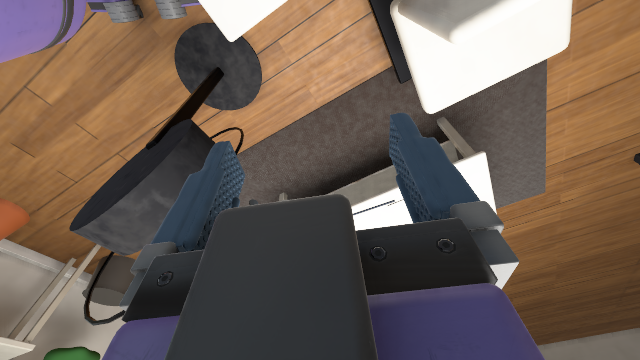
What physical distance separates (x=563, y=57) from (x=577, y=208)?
1.527m

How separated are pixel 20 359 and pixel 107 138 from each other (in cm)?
206.7

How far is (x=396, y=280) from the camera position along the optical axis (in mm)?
62

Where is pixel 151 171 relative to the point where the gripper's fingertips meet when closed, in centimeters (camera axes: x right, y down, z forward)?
(-36.6, 0.2, 39.9)

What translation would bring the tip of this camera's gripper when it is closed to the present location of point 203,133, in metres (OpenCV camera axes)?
(-0.326, -0.112, 0.561)

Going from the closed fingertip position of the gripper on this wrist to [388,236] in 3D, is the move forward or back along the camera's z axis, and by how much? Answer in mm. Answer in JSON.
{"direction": "back", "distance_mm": 86}

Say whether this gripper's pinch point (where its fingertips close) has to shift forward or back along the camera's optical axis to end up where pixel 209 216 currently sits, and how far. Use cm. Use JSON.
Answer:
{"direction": "back", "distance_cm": 4.0}

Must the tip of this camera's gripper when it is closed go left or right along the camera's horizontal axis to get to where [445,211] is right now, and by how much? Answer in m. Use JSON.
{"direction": "right", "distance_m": 0.049}

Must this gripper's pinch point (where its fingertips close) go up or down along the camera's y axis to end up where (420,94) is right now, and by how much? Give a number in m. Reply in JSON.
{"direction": "up", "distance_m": 0.307}

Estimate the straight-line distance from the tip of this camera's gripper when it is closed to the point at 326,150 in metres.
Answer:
1.536

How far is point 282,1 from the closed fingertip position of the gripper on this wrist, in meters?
0.537

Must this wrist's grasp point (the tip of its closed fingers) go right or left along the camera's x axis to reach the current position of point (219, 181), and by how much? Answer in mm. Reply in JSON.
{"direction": "left", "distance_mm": 45}

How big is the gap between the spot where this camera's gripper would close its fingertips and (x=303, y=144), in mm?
1507

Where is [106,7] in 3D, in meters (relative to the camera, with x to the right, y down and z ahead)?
(-0.740, -0.598, 0.874)

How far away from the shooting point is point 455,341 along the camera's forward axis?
50 millimetres

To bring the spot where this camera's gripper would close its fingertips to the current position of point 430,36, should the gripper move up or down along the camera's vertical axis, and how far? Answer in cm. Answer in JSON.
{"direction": "up", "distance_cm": 44.7}

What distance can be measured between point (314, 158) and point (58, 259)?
8.911ft

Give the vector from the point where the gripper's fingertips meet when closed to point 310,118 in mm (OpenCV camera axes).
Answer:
(-52, -352, 1369)

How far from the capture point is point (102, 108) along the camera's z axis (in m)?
1.456

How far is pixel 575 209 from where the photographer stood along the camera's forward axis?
7.176ft
